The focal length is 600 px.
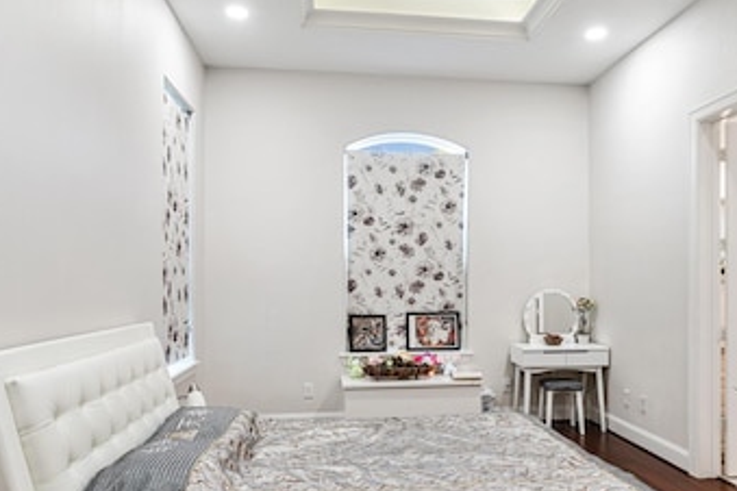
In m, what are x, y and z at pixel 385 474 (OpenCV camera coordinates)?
(0.07, 0.89, 2.26)

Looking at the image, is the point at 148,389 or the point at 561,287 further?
the point at 561,287

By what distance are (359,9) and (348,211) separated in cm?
154

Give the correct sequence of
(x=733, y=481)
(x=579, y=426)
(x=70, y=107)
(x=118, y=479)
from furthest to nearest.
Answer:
(x=579, y=426) → (x=733, y=481) → (x=70, y=107) → (x=118, y=479)

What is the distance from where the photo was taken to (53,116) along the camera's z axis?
2220 mm

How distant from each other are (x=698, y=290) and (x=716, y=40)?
1.48m

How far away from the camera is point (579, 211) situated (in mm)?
5077

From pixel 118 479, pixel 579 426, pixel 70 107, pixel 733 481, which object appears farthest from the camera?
pixel 579 426

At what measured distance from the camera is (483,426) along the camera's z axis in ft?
9.36

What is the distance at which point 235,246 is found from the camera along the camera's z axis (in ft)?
15.6

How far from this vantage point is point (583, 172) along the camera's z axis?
510 cm

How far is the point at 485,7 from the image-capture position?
432 centimetres

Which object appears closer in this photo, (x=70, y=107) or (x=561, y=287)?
(x=70, y=107)

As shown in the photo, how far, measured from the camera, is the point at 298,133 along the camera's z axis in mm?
4888

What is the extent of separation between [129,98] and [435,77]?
2.71 m

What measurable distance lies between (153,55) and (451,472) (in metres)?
2.66

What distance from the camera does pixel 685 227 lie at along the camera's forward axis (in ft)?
12.1

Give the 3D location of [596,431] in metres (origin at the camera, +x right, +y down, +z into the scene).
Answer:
(1.87, 1.52, 4.70)

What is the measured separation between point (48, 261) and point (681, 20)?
380 cm

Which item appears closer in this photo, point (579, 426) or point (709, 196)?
point (709, 196)

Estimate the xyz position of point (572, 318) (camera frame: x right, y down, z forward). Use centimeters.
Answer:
(176, 63, 499)

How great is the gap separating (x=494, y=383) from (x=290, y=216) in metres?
2.17

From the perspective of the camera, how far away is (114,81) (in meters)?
2.81
